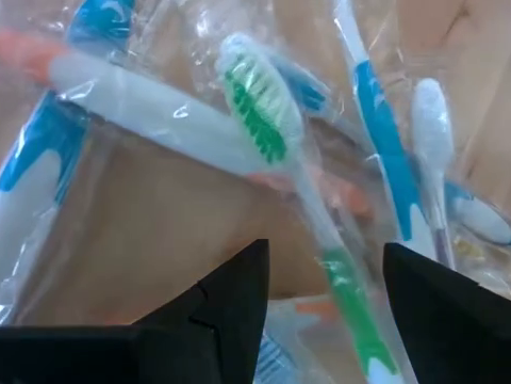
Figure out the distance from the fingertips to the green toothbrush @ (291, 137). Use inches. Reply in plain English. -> About 1.7 in from the green toothbrush @ (291, 137).
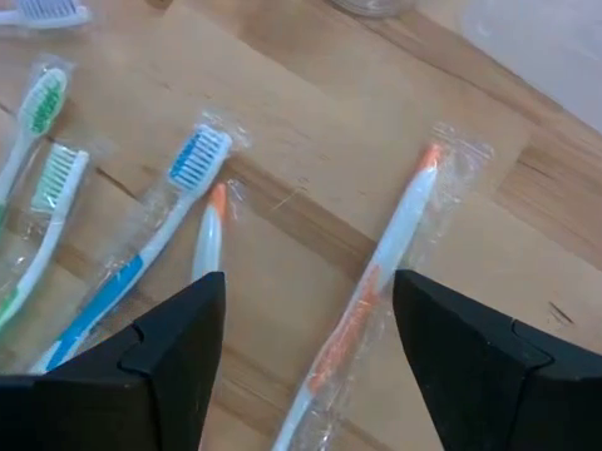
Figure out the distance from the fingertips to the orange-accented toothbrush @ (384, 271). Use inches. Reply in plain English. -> About 3.1 in from the orange-accented toothbrush @ (384, 271).
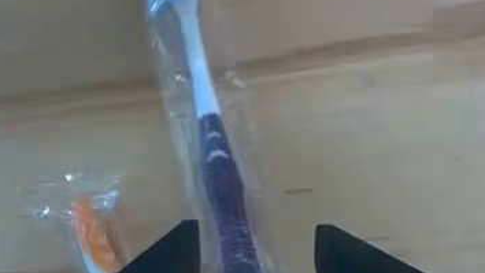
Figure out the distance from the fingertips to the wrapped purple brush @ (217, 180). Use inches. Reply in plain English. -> About 1.3 in from the wrapped purple brush @ (217, 180).
